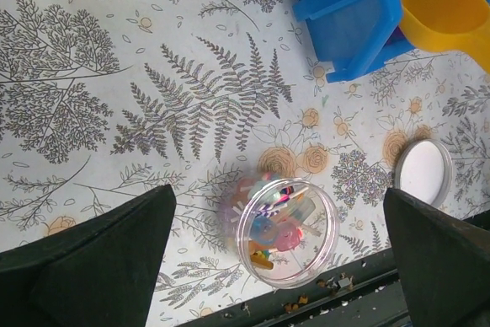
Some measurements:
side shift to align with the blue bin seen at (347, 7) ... Right 50 mm
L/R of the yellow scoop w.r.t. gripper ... Right
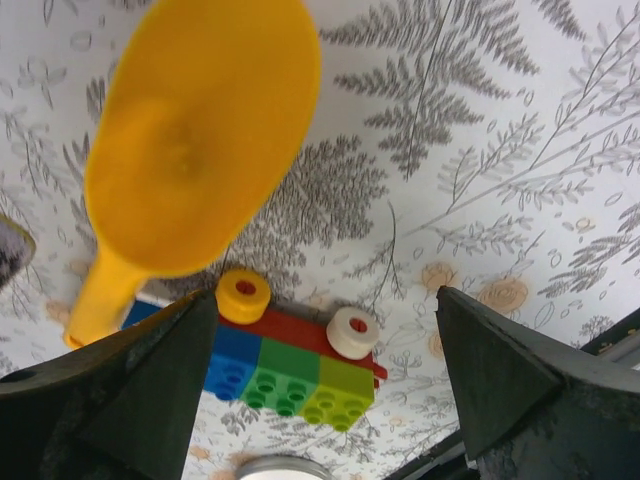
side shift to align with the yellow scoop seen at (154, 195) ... Left 65 mm
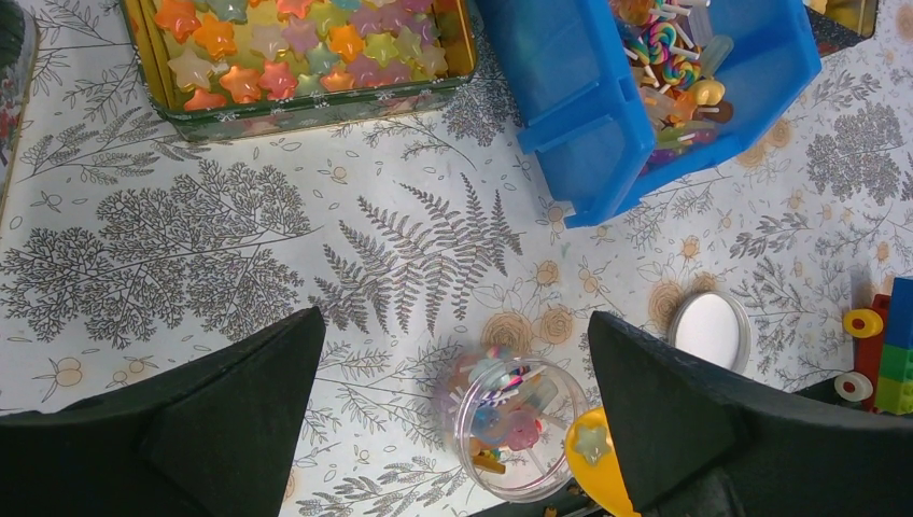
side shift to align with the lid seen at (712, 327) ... Right 218 mm
